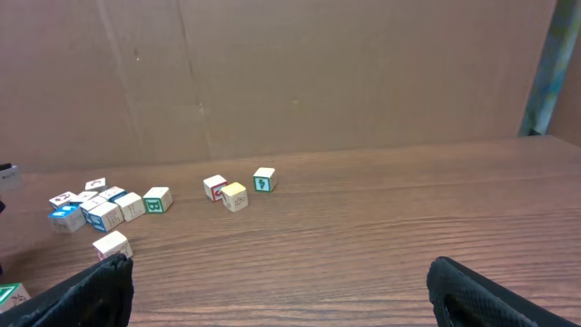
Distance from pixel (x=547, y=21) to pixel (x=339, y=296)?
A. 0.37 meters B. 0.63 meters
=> B
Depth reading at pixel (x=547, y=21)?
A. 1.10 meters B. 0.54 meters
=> B
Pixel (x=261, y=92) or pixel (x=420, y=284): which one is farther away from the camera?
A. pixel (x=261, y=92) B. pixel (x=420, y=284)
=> A
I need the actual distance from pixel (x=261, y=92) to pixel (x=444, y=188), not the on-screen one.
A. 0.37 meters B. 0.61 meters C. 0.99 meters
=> A
